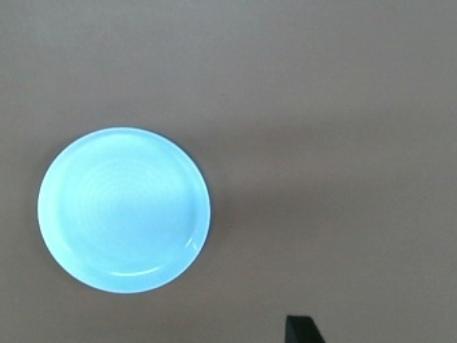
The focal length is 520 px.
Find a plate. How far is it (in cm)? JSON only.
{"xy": [122, 197], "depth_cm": 57.0}
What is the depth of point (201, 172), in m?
0.57
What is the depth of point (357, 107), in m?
0.55
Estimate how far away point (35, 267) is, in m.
0.59
